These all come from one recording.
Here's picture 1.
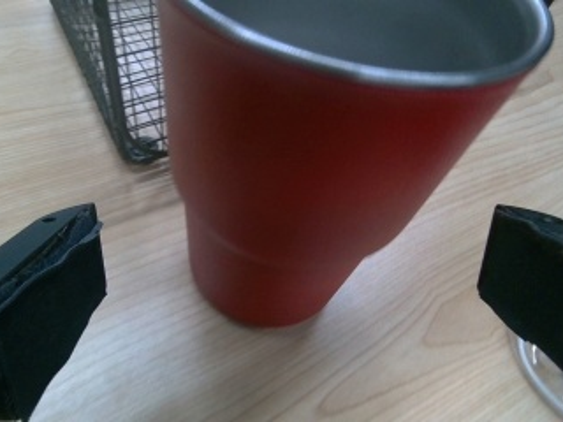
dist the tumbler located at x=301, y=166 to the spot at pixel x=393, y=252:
14.4 centimeters.
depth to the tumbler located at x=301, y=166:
8.0 centimeters.
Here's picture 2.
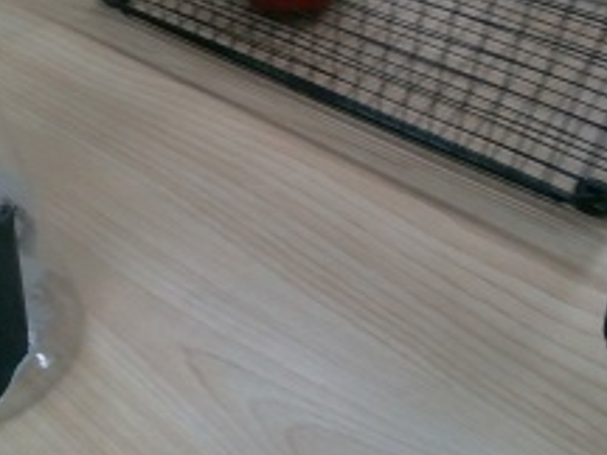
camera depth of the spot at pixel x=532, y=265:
24.6 centimeters.
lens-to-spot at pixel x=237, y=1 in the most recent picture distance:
37.2 centimeters.
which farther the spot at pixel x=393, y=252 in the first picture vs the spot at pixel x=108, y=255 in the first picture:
The spot at pixel x=393, y=252 in the first picture.
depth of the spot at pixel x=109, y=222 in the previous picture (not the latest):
18.8 centimeters.
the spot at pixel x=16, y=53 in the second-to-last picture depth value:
25.3 centimeters.
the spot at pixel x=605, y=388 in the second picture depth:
21.4 centimeters.
